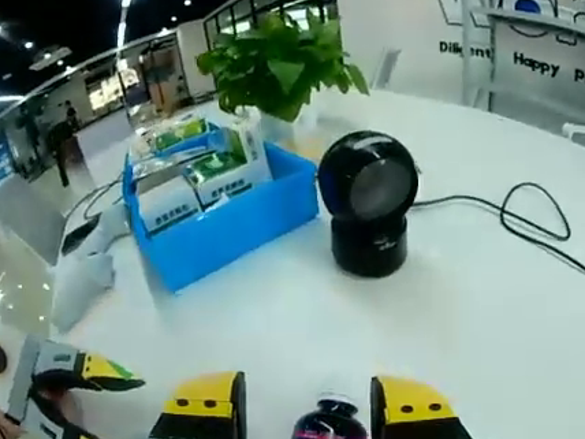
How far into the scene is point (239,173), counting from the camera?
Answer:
36.9 cm
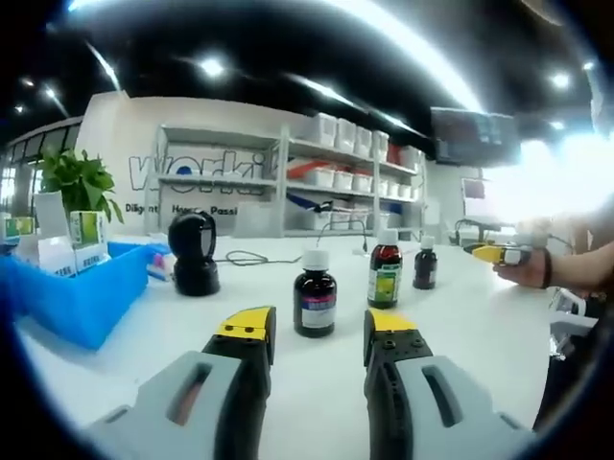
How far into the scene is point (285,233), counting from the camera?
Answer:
229.8 cm
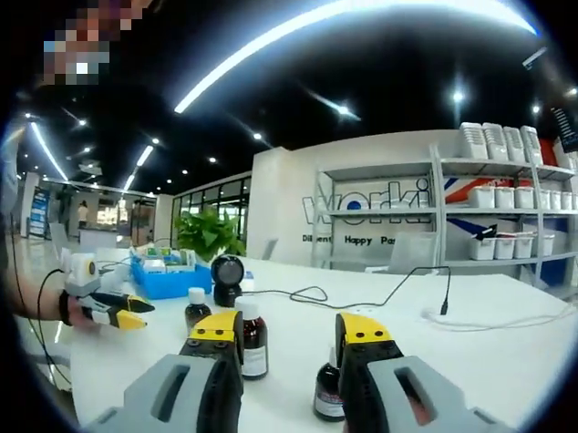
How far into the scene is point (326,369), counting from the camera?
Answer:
13.5 cm
